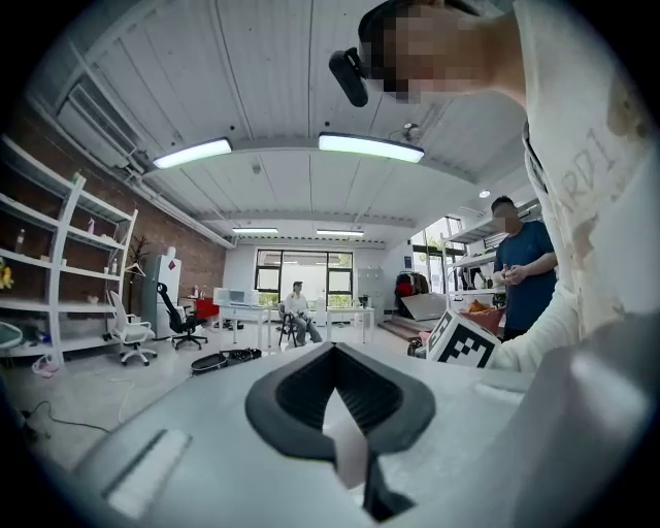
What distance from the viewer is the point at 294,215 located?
3479 mm

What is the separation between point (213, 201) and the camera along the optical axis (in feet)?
9.231

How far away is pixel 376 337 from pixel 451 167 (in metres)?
3.603

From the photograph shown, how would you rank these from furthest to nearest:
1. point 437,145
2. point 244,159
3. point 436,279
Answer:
point 436,279 > point 244,159 > point 437,145

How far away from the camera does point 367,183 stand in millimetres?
2507

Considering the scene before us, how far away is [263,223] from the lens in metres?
4.107

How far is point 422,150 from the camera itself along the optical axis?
135.9 centimetres

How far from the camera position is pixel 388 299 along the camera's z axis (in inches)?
208.45

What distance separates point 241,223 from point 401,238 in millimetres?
4776

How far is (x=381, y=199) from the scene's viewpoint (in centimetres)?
297.4

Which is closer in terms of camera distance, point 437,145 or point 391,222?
point 437,145

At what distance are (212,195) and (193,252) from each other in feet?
6.181

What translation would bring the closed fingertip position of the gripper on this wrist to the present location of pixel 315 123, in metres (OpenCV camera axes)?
(-0.200, -1.686, 1.305)

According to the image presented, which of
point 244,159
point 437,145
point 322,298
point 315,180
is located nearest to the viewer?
point 437,145

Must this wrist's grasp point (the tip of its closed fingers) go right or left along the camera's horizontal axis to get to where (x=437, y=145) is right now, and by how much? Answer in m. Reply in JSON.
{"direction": "right", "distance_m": 1.411}

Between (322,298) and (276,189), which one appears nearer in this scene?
(276,189)

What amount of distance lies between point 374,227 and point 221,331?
4374 mm

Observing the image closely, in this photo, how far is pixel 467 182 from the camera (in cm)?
181.0

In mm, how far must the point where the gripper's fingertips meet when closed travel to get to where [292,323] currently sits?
2939

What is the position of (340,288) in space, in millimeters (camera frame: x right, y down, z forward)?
(322, 829, 5465)

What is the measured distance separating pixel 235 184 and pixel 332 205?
6.512 ft

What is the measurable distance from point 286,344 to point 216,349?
50.74 inches

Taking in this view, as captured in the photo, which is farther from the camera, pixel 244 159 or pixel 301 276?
pixel 301 276

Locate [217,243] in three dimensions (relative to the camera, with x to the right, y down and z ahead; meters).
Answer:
(-3.835, -0.707, 4.495)

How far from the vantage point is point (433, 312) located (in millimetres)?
3770

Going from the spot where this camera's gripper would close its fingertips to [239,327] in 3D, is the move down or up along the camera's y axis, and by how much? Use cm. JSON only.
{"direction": "down", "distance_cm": 164.2}

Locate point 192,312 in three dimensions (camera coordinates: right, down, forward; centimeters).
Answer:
(-236.5, 81.7, 205.3)
